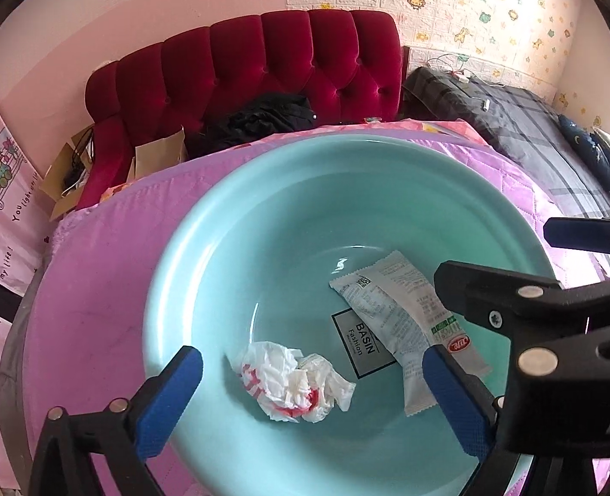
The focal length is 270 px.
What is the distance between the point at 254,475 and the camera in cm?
9.6

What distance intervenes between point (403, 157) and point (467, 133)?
330 mm

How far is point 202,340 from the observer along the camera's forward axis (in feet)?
0.493

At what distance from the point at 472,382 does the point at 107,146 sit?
112.3 cm

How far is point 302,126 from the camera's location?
796mm

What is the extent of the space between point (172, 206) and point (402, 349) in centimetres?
29.1

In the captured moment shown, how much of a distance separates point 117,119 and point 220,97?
16.23 inches

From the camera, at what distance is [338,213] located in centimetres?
22.6

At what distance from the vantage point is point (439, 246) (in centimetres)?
21.4

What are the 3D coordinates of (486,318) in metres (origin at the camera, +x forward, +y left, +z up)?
(0.064, -0.055, -0.020)

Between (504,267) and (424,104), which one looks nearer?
(504,267)

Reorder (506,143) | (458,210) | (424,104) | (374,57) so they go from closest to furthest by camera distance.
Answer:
1. (458,210)
2. (506,143)
3. (374,57)
4. (424,104)

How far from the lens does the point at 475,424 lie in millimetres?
56

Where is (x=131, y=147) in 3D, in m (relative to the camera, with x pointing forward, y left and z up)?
(0.798, 0.655, 0.396)

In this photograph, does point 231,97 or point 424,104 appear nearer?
point 231,97

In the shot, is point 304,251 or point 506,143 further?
point 506,143

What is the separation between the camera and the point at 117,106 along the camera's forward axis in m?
0.694

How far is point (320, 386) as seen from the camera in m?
0.155

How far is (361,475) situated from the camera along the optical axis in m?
0.121

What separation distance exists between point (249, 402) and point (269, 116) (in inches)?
30.95

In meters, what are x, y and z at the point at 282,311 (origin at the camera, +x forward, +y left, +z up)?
(0.214, 0.019, -0.052)

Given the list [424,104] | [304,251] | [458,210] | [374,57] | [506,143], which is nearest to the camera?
[458,210]
